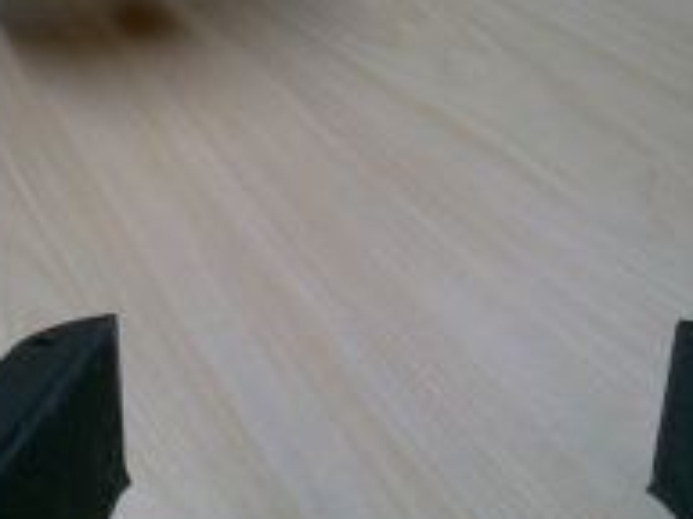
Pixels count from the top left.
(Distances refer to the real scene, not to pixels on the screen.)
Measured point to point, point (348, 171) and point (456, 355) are 9 cm apart.
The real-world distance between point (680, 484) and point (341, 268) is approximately 15 cm.
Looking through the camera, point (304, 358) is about 21 cm away.
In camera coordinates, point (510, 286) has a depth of 22 cm.
